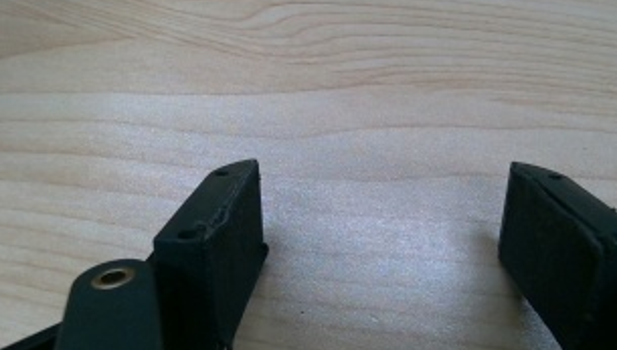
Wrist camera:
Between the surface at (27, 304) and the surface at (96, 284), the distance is 5.7 centimetres.
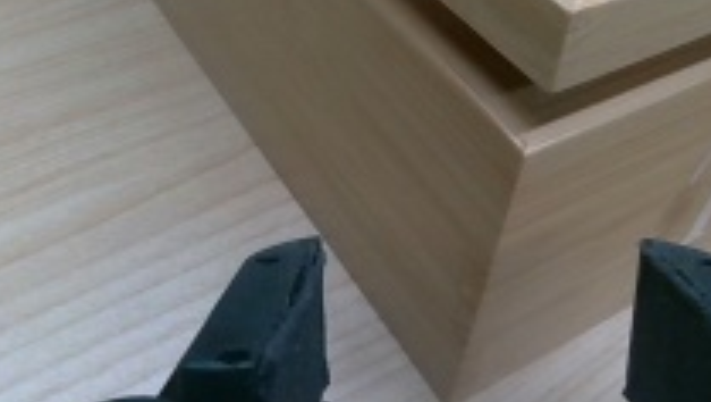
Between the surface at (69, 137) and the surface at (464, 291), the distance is 12.1 centimetres.
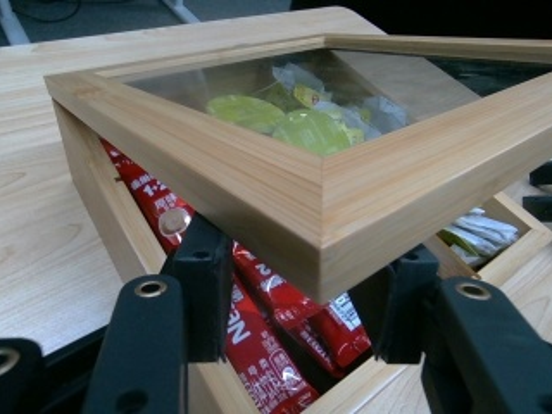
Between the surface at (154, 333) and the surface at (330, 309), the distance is 12.2 centimetres.
